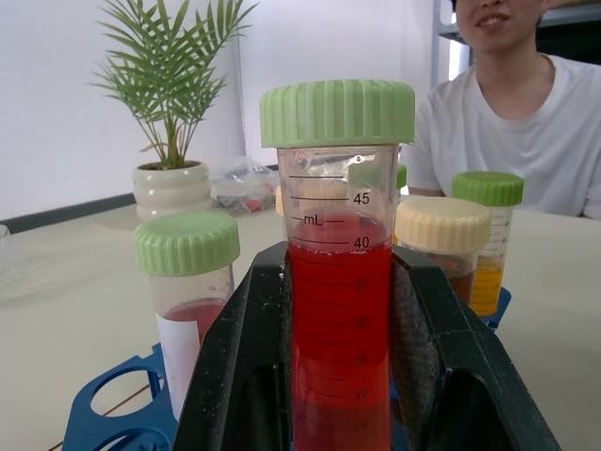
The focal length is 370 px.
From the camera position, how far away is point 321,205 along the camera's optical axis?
7.6 cm

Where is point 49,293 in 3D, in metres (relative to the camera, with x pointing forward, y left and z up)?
(0.334, 0.226, -0.060)

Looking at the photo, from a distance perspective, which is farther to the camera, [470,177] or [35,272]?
[35,272]

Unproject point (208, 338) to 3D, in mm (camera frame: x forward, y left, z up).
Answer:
(64, 16, -19)

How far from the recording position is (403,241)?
0.14 m

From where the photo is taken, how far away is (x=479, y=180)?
184 mm

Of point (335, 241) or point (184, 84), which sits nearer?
point (335, 241)

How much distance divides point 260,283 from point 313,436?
0.145 feet

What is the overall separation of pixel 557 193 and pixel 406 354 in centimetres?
79.9

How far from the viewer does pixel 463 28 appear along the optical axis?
67.5 cm

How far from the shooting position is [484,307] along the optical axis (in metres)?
0.20

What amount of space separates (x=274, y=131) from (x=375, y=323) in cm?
4.6

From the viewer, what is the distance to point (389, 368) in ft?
0.29

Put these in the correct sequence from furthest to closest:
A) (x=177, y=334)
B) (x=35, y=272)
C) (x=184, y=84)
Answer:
(x=184, y=84) > (x=35, y=272) > (x=177, y=334)

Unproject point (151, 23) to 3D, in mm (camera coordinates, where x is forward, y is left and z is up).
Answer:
(409, 163, 224)

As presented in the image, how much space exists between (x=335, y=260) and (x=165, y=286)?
0.227ft

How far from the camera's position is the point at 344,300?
79 mm

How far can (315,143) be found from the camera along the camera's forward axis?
70mm

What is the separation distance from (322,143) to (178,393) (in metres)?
0.11

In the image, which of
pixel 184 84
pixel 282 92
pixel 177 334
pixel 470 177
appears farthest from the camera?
pixel 184 84

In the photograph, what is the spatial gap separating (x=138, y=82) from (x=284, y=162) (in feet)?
1.38

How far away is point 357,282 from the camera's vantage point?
3.07 inches
